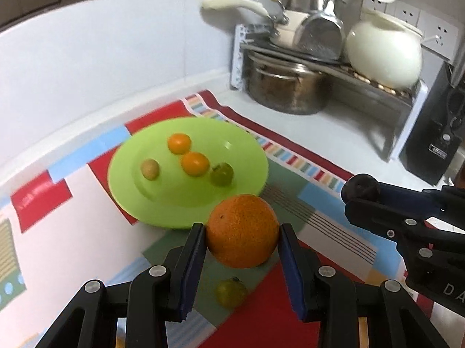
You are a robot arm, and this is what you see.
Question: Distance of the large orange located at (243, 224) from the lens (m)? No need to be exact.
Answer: 0.10 meters.

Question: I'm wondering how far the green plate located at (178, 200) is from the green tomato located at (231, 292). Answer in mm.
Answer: 132 millimeters.

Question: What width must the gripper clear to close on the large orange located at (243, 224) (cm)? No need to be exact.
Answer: 4 centimeters.

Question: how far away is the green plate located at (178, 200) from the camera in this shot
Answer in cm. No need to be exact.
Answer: 26 centimeters.

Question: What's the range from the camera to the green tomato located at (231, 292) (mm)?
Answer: 170 millimeters.

